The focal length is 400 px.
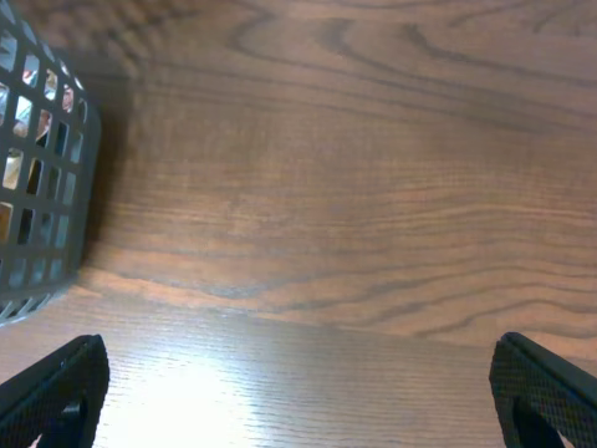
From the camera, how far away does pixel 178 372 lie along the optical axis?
1.181 feet

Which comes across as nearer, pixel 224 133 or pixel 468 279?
pixel 468 279

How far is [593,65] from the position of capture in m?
0.36

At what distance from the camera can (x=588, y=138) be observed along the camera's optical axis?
355 millimetres

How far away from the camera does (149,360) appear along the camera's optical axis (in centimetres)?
36.3

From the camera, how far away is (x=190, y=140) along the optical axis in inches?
15.16

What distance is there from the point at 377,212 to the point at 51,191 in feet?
0.88

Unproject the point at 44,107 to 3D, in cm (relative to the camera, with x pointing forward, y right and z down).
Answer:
(29.6, -18.7, -8.6)

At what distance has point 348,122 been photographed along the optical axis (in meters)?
0.37

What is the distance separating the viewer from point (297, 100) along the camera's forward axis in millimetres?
381

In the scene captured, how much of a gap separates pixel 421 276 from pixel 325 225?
0.10 meters

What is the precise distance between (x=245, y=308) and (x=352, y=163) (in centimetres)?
16.2

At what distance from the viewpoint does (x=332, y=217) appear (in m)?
0.36

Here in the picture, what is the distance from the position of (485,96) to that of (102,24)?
1.257ft

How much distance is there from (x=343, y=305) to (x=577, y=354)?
0.657ft

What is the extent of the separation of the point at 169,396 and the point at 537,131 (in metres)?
0.41

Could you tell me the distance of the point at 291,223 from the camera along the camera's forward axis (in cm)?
36.8

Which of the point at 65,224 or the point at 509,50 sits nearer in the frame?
the point at 65,224

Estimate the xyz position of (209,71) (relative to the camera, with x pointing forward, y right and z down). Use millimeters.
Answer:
(392, -86, -148)

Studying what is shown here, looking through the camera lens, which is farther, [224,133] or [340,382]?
[224,133]

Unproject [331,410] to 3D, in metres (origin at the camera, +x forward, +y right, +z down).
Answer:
(0.346, 0.028, 0.160)
